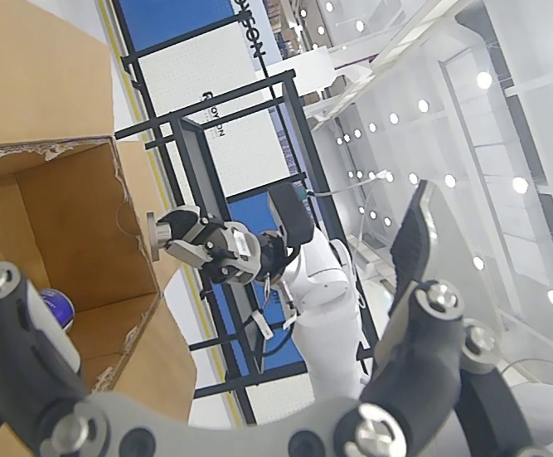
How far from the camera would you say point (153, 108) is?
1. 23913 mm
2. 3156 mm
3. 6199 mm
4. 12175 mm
2
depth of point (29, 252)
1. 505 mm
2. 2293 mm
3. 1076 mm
1
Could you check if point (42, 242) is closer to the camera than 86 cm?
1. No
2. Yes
2
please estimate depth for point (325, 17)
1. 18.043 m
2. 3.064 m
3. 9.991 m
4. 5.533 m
4
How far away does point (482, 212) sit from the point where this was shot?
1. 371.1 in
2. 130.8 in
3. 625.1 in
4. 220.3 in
4
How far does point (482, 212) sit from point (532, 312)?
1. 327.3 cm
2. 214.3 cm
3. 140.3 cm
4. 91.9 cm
3
